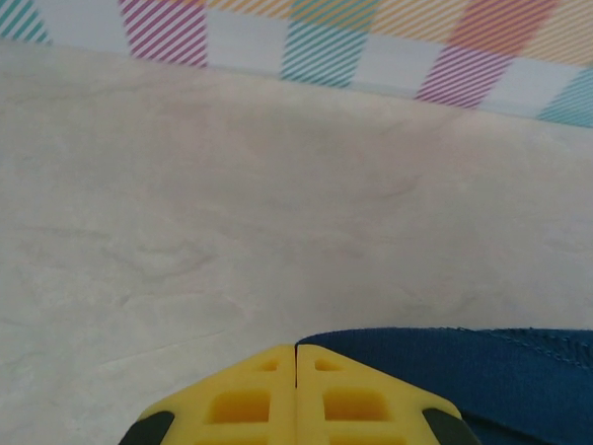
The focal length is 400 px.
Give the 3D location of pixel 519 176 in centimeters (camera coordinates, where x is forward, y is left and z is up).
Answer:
(47.2, -26.5, 5.4)

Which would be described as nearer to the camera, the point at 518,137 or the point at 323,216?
the point at 323,216

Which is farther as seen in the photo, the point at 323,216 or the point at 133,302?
the point at 323,216

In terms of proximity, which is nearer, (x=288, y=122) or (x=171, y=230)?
(x=171, y=230)

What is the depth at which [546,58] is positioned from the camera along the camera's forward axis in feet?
1.477

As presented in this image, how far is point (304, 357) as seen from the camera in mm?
83

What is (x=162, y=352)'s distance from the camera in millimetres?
324

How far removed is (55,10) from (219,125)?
0.207 meters

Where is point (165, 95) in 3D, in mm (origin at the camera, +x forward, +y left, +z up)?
(440, 146, 141)

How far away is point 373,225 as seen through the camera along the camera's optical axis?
409 millimetres

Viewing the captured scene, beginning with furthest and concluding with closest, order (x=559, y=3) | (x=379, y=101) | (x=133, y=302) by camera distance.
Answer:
1. (x=379, y=101)
2. (x=559, y=3)
3. (x=133, y=302)

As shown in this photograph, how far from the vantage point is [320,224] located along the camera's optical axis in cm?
39.9

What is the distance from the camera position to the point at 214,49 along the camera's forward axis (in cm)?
44.8

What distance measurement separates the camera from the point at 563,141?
51.1 centimetres

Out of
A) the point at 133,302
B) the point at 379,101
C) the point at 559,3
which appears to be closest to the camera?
the point at 133,302

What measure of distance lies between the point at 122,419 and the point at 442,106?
0.479 metres

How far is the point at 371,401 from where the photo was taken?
71 mm

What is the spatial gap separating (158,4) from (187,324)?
0.320 m

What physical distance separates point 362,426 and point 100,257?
0.342 metres

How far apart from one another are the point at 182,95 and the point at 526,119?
43.6 cm

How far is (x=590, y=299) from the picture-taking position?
0.412 m

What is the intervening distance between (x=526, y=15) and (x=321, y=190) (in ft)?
0.908

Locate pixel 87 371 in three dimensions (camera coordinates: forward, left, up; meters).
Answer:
(0.309, 0.163, -0.117)
